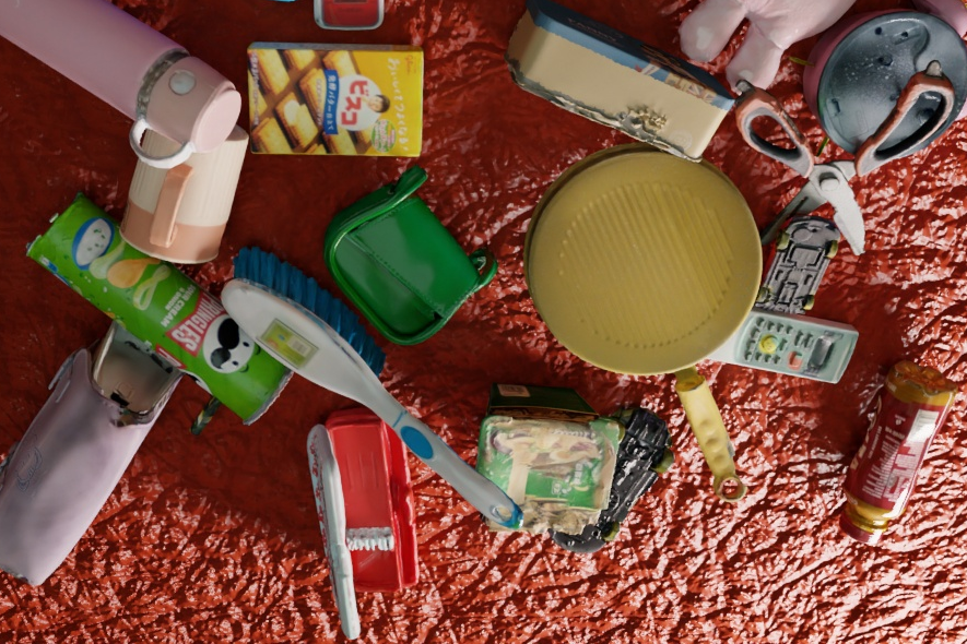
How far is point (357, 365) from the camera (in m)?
0.807
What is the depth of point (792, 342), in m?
0.896
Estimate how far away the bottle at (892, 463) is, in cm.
93.1
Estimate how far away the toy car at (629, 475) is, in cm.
94.4
